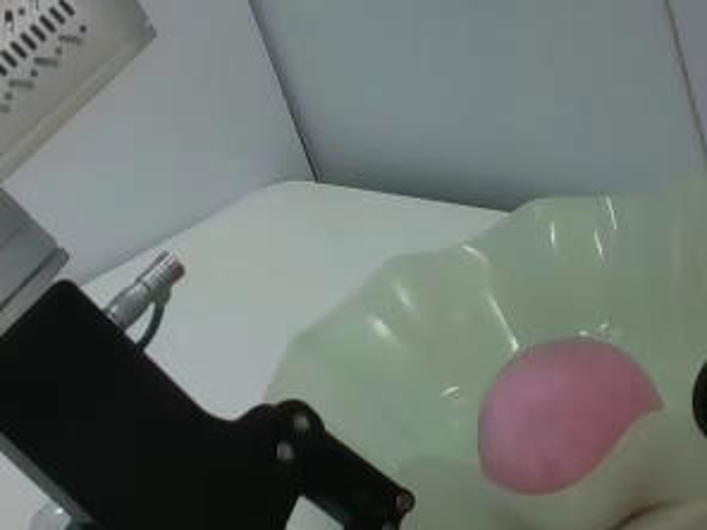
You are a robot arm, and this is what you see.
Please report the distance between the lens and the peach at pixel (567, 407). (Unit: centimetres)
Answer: 47.3 cm.
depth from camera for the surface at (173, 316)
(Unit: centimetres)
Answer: About 82.1 cm from the camera.
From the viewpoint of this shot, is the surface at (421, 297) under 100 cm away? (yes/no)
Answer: yes
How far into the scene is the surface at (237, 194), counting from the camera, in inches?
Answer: 38.6 in from the camera.
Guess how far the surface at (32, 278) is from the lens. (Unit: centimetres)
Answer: Somewhere near 37.7 cm.
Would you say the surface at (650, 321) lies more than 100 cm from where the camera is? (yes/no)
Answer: no
